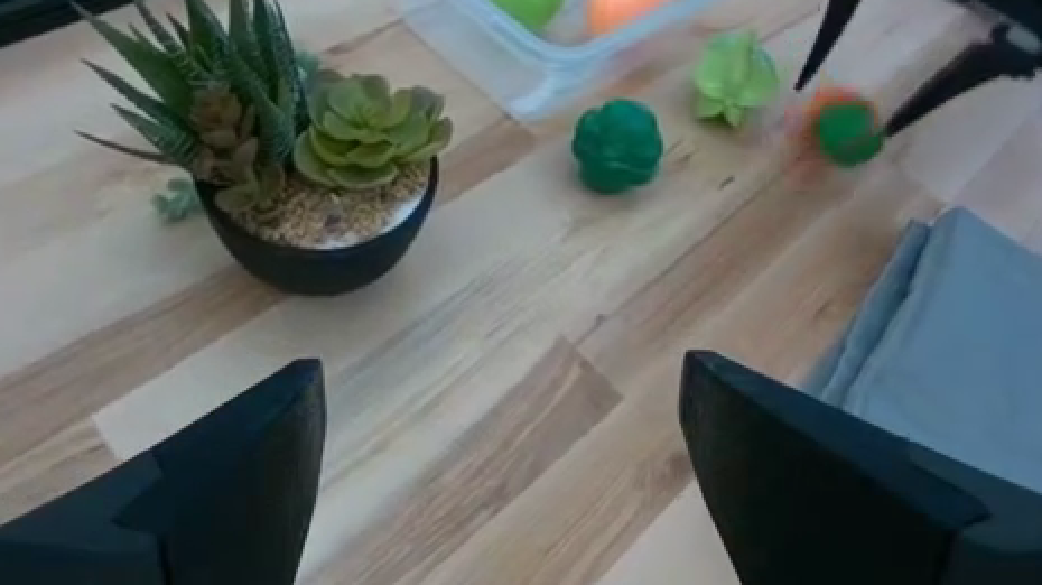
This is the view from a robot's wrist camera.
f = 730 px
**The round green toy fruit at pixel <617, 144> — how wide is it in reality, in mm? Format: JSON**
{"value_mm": 42}

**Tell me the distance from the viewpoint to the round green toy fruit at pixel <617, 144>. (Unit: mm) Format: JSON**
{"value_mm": 371}

